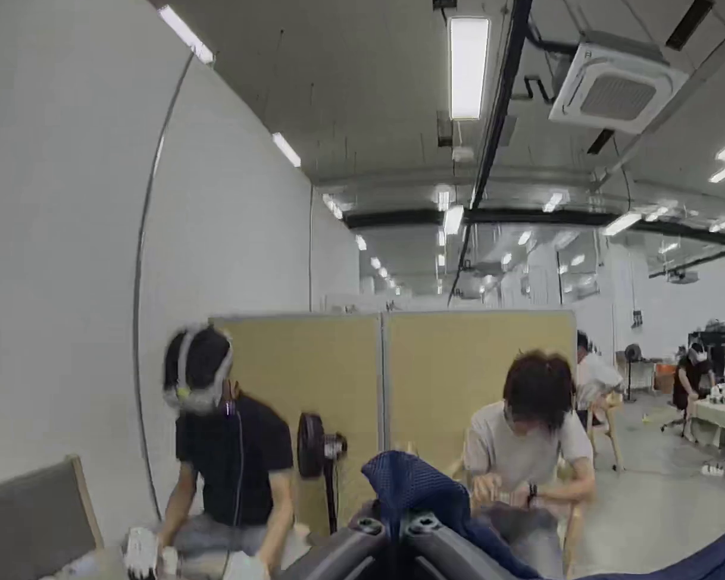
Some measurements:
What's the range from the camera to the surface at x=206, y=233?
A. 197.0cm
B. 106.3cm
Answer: A.
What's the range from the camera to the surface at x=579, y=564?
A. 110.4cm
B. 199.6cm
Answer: A.
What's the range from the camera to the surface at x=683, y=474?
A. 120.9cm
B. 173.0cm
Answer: B.
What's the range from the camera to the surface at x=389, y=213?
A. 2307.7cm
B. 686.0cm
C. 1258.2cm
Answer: B.
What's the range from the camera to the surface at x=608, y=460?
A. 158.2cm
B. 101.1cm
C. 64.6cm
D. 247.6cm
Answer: D.
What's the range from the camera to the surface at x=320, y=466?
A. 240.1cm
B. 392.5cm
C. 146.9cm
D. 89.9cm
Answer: C.
